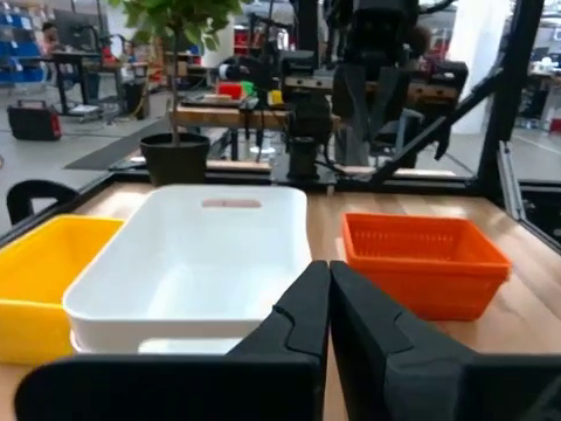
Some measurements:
Work out how far pixel (11, 377) is from the camera's viewpoint. A rough figure will do. Tell me briefly.
Answer:
It's about 0.30 m away.
In three-dimensional space, how far apart are pixel (297, 159) and pixel (11, 211)? A rough figure will do. Tell me briefly.
Answer:
That's roughly 0.48 m.
For this image, determine the depth of pixel (346, 165). A rough figure will do. Tell me briefly.
Answer:
About 0.74 m.
which one closer to camera, pixel (416, 344) or pixel (111, 145)? Tell me briefly.
Answer:
Pixel (416, 344) is closest.
Next, the distance between pixel (357, 87) and pixel (11, 377). A rough figure will do. Tell me briefly.
Answer:
0.38 m
Compute the depth of pixel (11, 211) in camera coordinates. A rough figure will do. Tell me briefly.
Answer:
I'd estimate 0.60 m.
what is distance of pixel (297, 159) to the camera
A rough figure will do. Tell me briefly.
Answer:
0.72 m from the camera.
